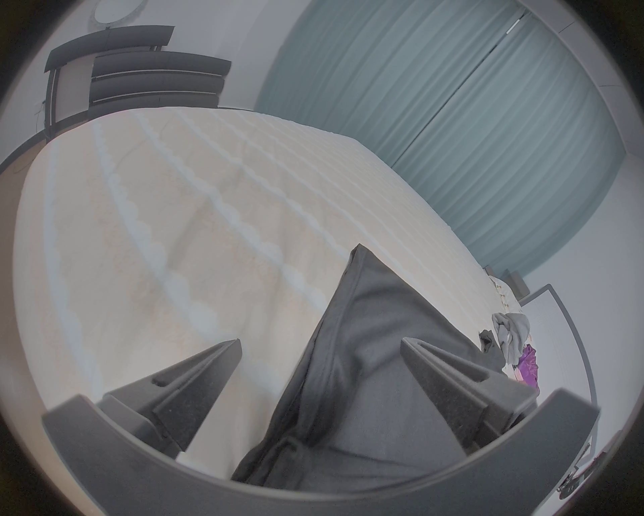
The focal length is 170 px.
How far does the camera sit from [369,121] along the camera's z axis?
1171 millimetres

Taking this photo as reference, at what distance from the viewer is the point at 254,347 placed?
0.10m

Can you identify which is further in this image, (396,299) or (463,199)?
(463,199)

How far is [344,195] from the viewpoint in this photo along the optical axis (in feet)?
1.05

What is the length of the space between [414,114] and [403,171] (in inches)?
18.75

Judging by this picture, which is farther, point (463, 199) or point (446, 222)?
point (446, 222)

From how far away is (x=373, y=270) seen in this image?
207mm

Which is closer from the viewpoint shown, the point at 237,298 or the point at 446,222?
the point at 237,298

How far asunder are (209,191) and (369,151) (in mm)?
1148

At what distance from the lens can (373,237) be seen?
0.28 m

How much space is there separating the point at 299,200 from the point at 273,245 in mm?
96

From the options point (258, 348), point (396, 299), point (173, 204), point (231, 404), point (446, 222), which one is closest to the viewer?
point (231, 404)

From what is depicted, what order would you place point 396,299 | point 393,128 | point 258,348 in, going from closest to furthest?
point 258,348
point 396,299
point 393,128

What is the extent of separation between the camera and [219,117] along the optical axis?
0.903ft

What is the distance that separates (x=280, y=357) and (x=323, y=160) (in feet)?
1.36

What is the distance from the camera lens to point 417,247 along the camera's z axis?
37.0 centimetres

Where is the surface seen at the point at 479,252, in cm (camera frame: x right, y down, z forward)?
(145.3, -6.2, 125.3)

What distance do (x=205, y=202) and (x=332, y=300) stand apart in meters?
0.16

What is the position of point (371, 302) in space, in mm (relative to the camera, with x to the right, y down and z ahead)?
(54, 47, 182)

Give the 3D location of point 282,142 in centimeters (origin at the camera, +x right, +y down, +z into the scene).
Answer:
(-8.5, -25.7, 33.7)

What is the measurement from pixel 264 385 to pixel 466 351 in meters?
0.33

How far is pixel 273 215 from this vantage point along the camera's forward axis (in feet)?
0.61

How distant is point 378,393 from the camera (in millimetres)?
122
